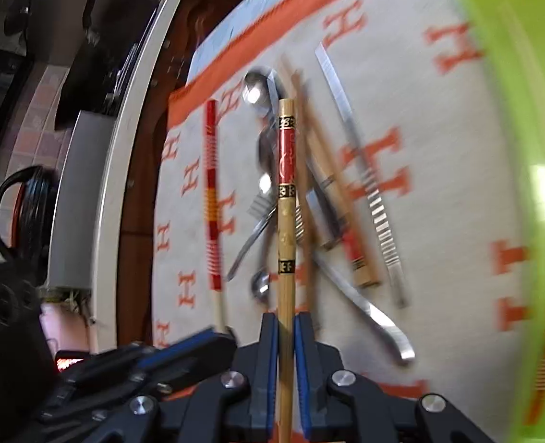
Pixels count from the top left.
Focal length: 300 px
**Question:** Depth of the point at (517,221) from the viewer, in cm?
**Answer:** Looks like 10.3 cm.

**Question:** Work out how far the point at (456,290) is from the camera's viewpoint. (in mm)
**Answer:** I'd estimate 121 mm.

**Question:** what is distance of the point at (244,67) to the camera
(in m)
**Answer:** It's 0.328 m away.

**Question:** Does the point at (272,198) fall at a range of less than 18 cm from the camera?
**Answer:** No

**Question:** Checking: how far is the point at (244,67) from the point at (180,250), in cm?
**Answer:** I'd say 24.4 cm.

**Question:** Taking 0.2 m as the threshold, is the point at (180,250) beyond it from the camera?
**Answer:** Yes

